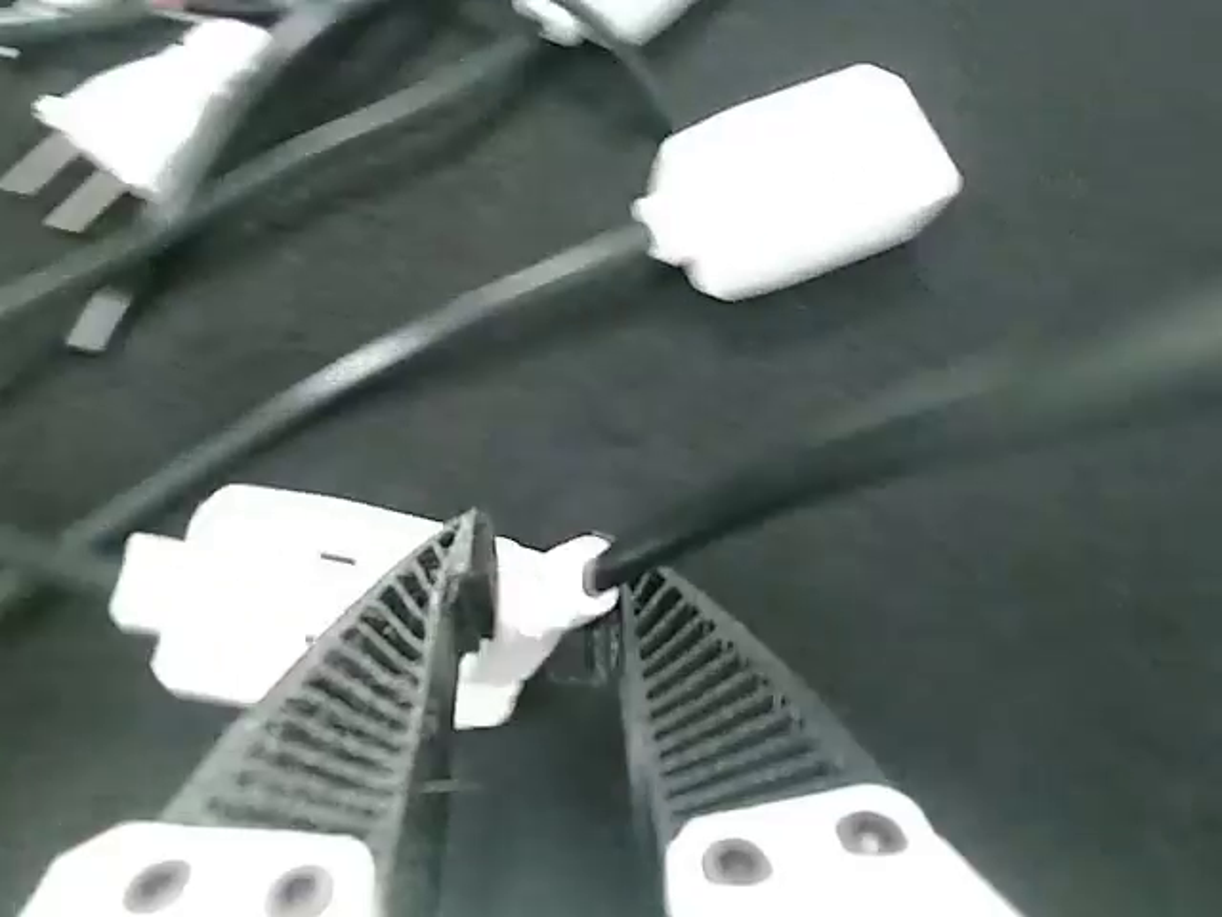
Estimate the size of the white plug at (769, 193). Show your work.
Actual span ≈ 5.4 cm
Opposite edges: (651, 237), (934, 133)
Span in pixels = √((934 - 651)² + (237 - 133)²) = 302 px
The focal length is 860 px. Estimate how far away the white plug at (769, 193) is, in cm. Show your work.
Depth = focal length × actual span / span in pixels = 860 × 5.4 / 302 = 15.4 cm
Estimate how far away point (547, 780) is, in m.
0.141
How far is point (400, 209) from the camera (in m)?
0.161
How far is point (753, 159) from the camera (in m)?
0.152
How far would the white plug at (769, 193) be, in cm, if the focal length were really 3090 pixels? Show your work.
Depth = focal length × actual span / span in pixels = 3090 × 5.4 / 302 = 55.3 cm
